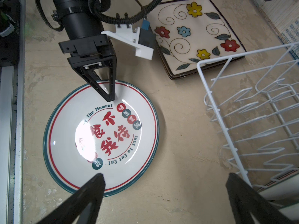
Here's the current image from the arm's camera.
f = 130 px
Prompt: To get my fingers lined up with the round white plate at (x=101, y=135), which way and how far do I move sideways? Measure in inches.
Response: left by 5

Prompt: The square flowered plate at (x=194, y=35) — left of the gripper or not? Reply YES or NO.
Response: NO

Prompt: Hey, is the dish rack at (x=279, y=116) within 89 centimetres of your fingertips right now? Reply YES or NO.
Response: YES

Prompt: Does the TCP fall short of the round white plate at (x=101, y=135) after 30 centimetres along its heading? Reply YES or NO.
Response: NO

